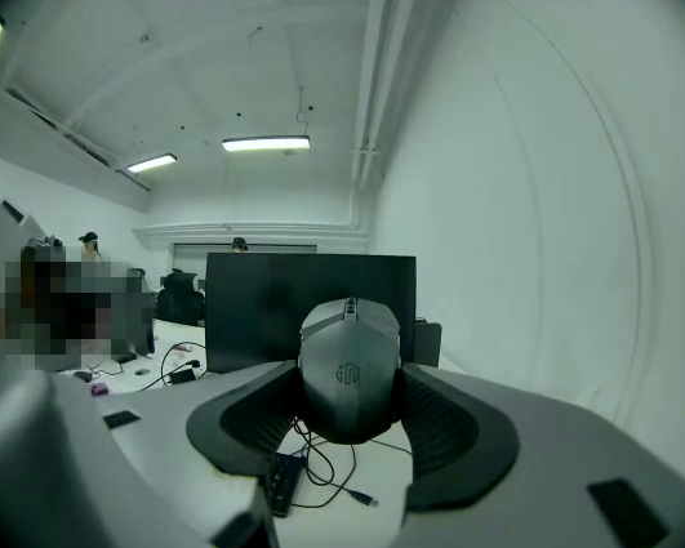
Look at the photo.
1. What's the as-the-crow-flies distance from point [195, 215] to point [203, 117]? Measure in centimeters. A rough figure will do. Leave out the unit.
195
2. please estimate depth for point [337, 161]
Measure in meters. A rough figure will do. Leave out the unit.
3.11
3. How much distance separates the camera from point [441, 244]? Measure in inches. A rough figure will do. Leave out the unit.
42
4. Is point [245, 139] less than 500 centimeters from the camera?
Yes
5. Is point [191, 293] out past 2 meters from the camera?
No
